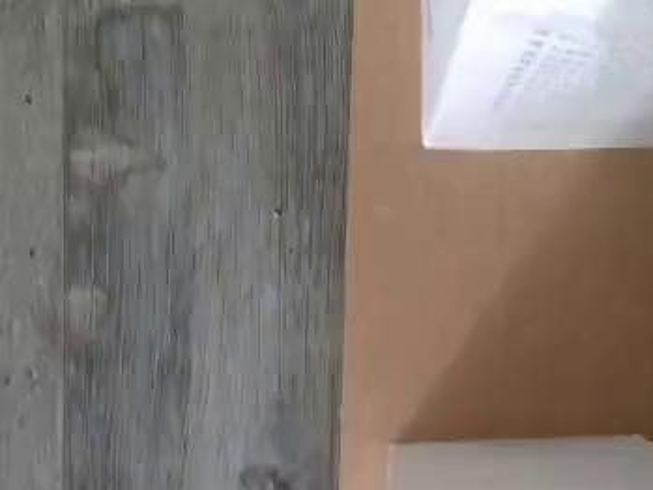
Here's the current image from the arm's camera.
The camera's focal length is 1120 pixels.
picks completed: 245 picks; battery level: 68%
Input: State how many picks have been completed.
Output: 245 picks have been completed.
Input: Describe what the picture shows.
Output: A grey wood-grain surface lies beside a flat brown surface with two whitish objects on it, partly cut off at the edges of the view.
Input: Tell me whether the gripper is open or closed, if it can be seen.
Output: No gripper is visible in the picture, so I can't tell whether it is open or closed.
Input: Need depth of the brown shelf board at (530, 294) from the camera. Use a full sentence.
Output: The brown shelf board at (530, 294) appears at a camera distance of 29.1 centimetres.
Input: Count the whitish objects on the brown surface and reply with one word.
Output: Two
